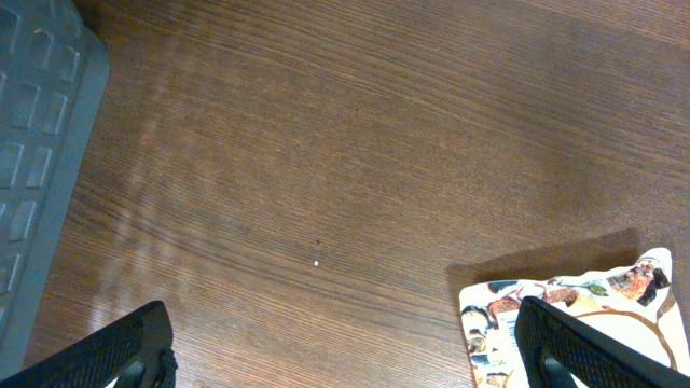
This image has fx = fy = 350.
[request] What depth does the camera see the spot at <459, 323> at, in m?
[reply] Its depth is about 0.269 m.
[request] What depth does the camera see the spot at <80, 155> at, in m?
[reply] Its depth is about 0.275 m.
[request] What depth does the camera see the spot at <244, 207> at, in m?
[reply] Its depth is about 0.276 m.
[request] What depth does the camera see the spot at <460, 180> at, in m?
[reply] Its depth is about 0.273 m.
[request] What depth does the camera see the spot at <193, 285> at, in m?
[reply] Its depth is about 0.274 m.
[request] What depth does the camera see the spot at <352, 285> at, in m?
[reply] Its depth is about 0.272 m.
